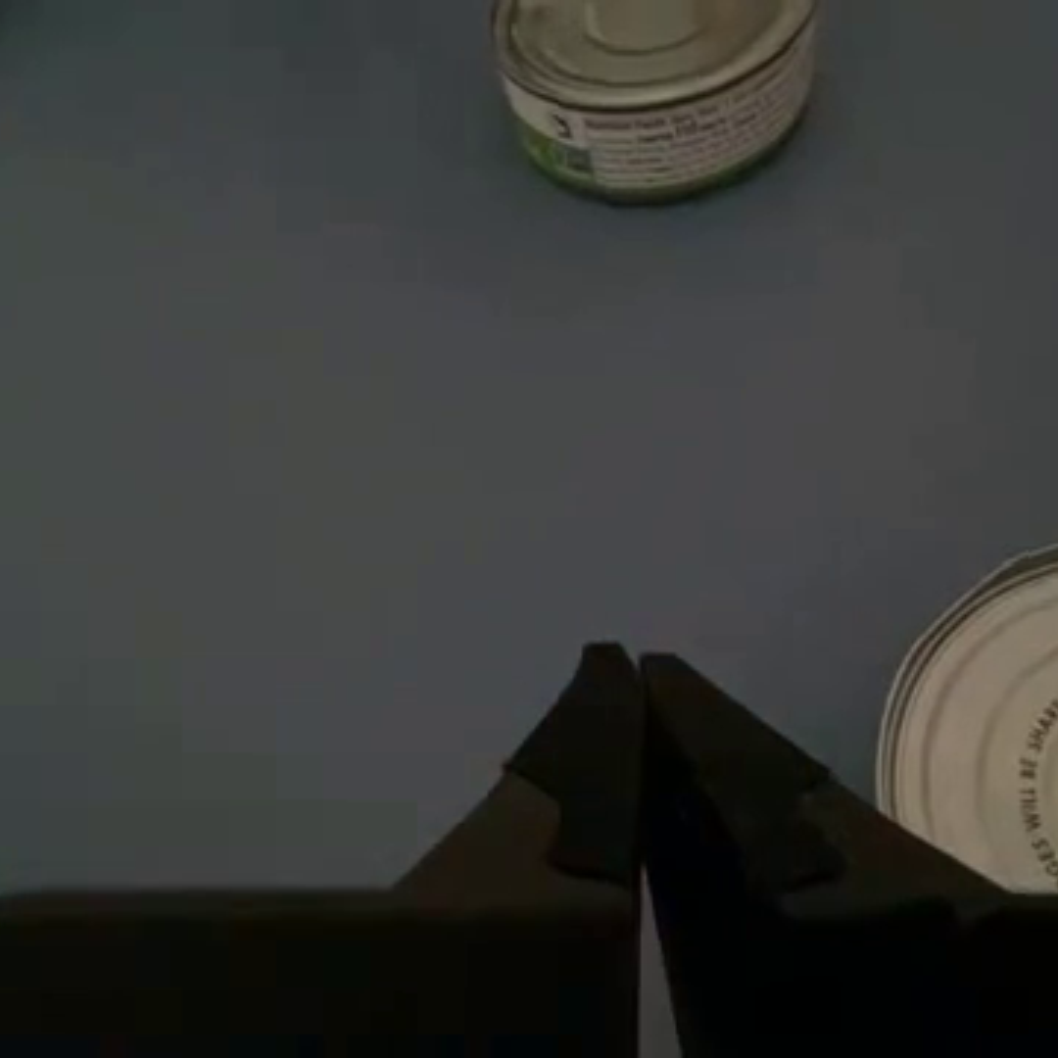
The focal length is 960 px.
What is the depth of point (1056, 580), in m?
0.155
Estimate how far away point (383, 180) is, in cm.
27.9
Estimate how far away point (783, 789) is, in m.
0.073
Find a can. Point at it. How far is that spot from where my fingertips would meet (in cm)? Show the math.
Where the fingertips would meet: at (652, 703), depth: about 11.0 cm
Can: at (659, 86), depth: about 22.7 cm
Ahead = object depth - fingertip depth = 22.7 - 11.0 = 11.7 cm
Right of the fingertips: about 1.3 cm
Down from the fingertips: about -12.7 cm
Straight-line distance = sqrt(ahead^2 + right^2 + down^2) = sqrt(11.7^2 + 1.3^2 + (-12.7)^2) = 17.3 cm
